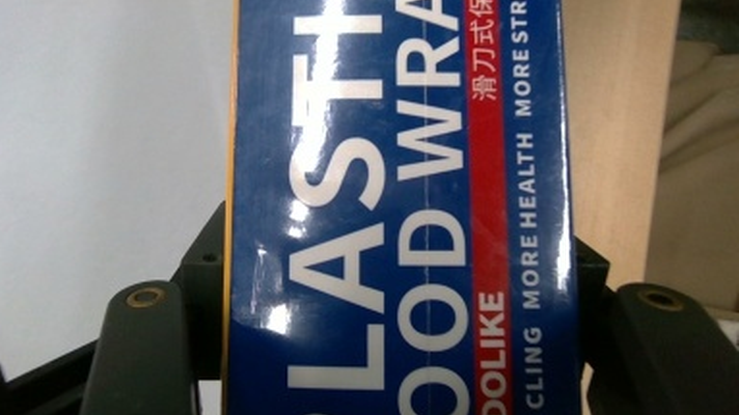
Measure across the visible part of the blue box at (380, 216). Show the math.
Real span ≈ 5.7 cm
Edge pixels: (228, 216), (570, 216)
Span in pixels = 570 − 228 = 342 px
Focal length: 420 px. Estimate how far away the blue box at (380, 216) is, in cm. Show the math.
Depth = focal length × real span / span in pixels = 420 × 5.7 / 342 = 7.0 cm
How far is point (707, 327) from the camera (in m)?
0.06
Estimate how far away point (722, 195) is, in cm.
20.5
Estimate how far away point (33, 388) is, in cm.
6.4
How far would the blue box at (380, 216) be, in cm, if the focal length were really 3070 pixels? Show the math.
Depth = focal length × real span / span in pixels = 3070 × 5.7 / 342 = 51.2 cm
